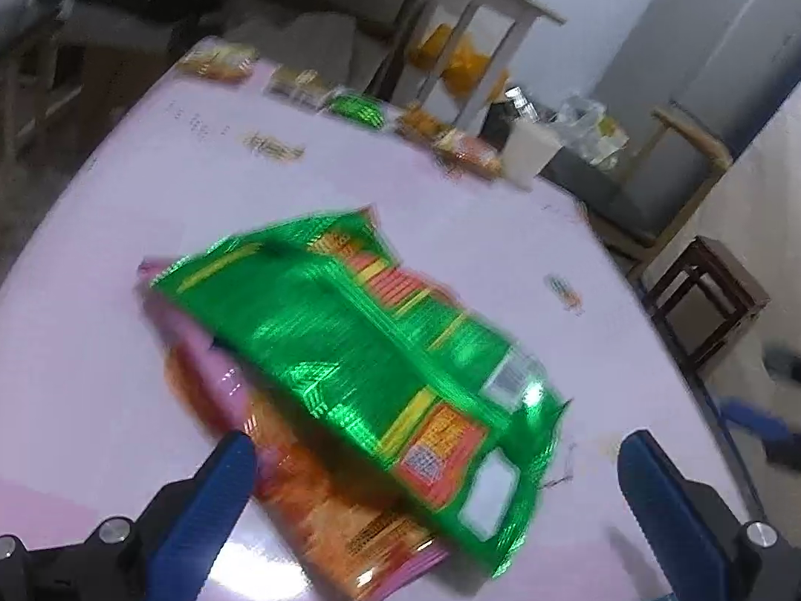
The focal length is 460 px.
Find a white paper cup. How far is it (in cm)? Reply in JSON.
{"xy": [533, 146], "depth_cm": 56.6}
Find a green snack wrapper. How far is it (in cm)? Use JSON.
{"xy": [376, 351], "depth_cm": 21.9}
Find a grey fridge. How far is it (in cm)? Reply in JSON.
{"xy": [730, 32], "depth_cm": 124.8}
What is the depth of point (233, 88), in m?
0.444
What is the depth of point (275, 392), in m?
0.200
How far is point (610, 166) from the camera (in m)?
1.681
